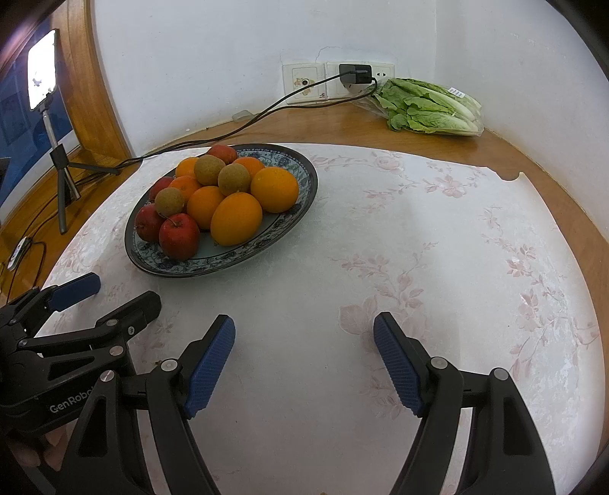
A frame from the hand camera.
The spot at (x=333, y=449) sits 8 cm from the camera.
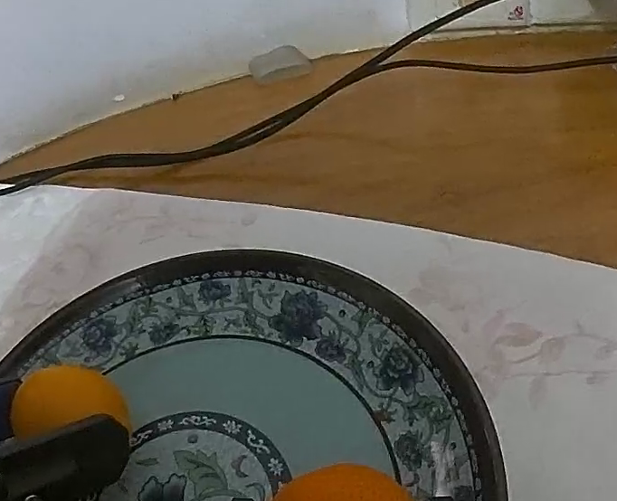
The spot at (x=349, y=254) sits 21 cm from the camera.
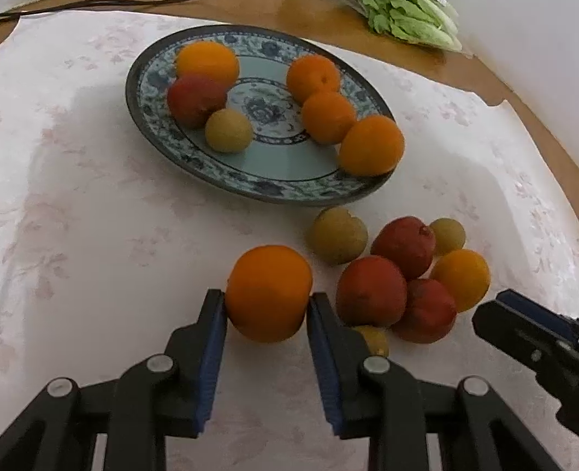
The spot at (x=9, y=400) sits 8 cm from the camera.
